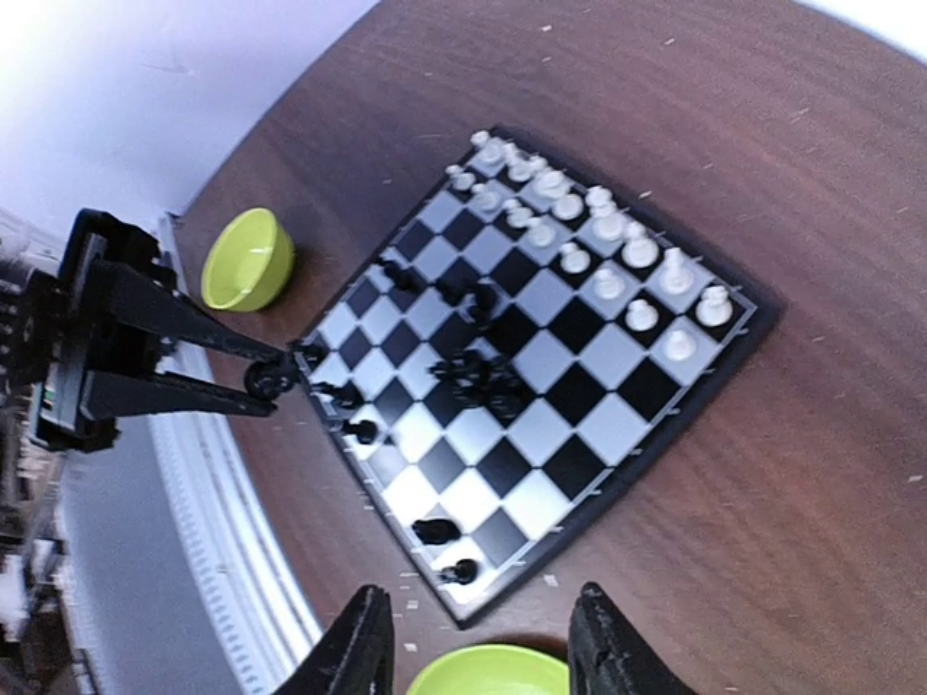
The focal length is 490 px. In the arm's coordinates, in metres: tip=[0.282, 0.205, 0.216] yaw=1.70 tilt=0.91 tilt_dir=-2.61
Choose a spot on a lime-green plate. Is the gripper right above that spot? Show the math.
Lime-green plate: at (490, 669)
Spot straight below the gripper: (633, 556)
Gap right in the image ≈ -0.091 m
Gap up in the image ≈ -0.072 m
Image right, in the arm's axes = (cos(yaw), sin(yaw)) = (cos(1.70), sin(1.70)) = (-0.129, 0.992)
Image up, in the arm's axes = (-sin(yaw), cos(yaw)) = (-0.992, -0.129)
Move = gap right × image right + gap up × image up = -0.091 × (-0.129, 0.992) + (-0.072) × (-0.992, -0.129) = (0.083, -0.081) m
New position = tip + move = (0.282, 0.205) + (0.083, -0.081) = (0.365, 0.124) m
Length of the move = √(0.083² + (-0.081)²) = 0.116 m
Lined up (within 0.02 m)? 0.116 ≥ 0.02, so no
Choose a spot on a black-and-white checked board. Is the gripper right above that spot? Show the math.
Black-and-white checked board: at (523, 485)
Spot straight below the gripper: (633, 556)
Gap right in the image ≈ -0.062 m
Gap up in the image ≈ 0.048 m
Image right, in the arm's axes = (cos(yaw), sin(yaw)) = (cos(1.70), sin(1.70)) = (-0.129, 0.992)
Image up, in the arm's axes = (-sin(yaw), cos(yaw)) = (-0.992, -0.129)
Move = gap right × image right + gap up × image up = -0.062 × (-0.129, 0.992) + 0.048 × (-0.992, -0.129) = (-0.040, -0.068) m
New position = tip + move = (0.282, 0.205) + (-0.040, -0.068) = (0.242, 0.137) m
Length of the move = √((-0.040)² + (-0.068)²) = 0.079 m
Lined up (within 0.02 m)? 0.079 ≥ 0.02, so no
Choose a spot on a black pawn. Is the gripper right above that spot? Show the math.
Black pawn: at (436, 532)
Spot straight below the gripper: (633, 556)
Gap right in the image ≈ -0.116 m
Gap up in the image ≈ 0.021 m
Image right, in the arm's axes = (cos(yaw), sin(yaw)) = (cos(1.70), sin(1.70)) = (-0.129, 0.992)
Image up, in the arm's axes = (-sin(yaw), cos(yaw)) = (-0.992, -0.129)
Move = gap right × image right + gap up × image up = -0.116 × (-0.129, 0.992) + 0.021 × (-0.992, -0.129) = (-0.006, -0.118) m
New position = tip + move = (0.282, 0.205) + (-0.006, -0.118) = (0.276, 0.087) m
Length of the move = √((-0.006)² + (-0.118)²) = 0.118 m
Lined up (within 0.02 m)? 0.118 ≥ 0.02, so no
